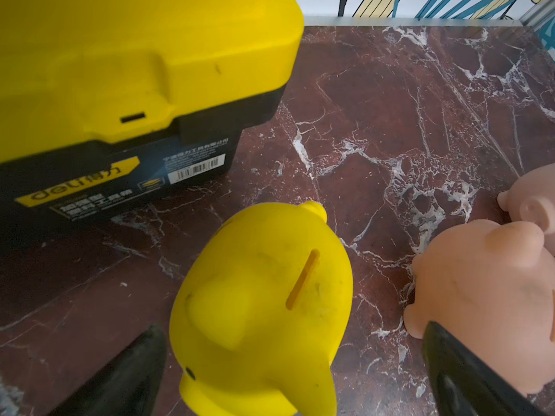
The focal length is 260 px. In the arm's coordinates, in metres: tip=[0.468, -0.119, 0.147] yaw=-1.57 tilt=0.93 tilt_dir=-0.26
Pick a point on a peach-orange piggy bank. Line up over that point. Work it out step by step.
Peach-orange piggy bank: at (496, 289)
Where the gripper would land: (240, 321)
Offset right in the picture ≈ 0.169 m
Offset up in the picture ≈ 0.020 m
Picture right, in the arm's axes = (cos(yaw), sin(yaw)) = (cos(-1.57), sin(-1.57)) = (0.001, -1.000)
Picture up, in the arm's axes = (-sin(yaw), cos(yaw)) = (1.000, 0.001)
Move = offset right × picture right + offset up × picture up = 0.169 × (0.001, -1.000) + 0.020 × (1.000, 0.001) = (0.020, -0.169) m
Target = tip + move = (0.468, -0.119) + (0.020, -0.169) = (0.488, -0.288) m
Length of the move = √(0.020² + (-0.169)²) = 0.170 m
Lined up before the move (within 0.02 m)? 0.170 ≥ 0.02, so no
